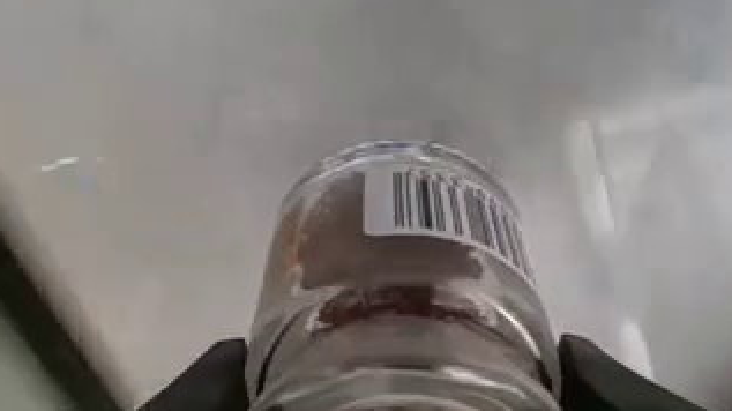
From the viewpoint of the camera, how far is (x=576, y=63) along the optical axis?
0.424ft

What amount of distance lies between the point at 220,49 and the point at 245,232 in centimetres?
3.8

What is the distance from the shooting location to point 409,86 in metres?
0.134

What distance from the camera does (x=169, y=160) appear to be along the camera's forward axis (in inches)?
5.81

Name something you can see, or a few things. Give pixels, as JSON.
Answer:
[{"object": "small glass spice jar", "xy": [400, 379]}]

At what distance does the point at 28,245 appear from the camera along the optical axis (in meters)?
0.163

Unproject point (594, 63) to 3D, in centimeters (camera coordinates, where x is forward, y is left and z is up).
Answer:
(12.9, -3.8, 2.4)

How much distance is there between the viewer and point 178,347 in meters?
0.172

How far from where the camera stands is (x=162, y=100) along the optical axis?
141mm

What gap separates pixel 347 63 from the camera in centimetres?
13.4

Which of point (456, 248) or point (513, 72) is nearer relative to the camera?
point (456, 248)

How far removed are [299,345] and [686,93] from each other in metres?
0.083

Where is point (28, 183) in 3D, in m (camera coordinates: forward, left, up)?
(0.154, 0.071, 0.005)

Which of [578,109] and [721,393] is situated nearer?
[578,109]

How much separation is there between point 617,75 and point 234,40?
6.6 cm

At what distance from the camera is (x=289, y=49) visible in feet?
0.438

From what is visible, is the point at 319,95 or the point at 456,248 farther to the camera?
the point at 319,95
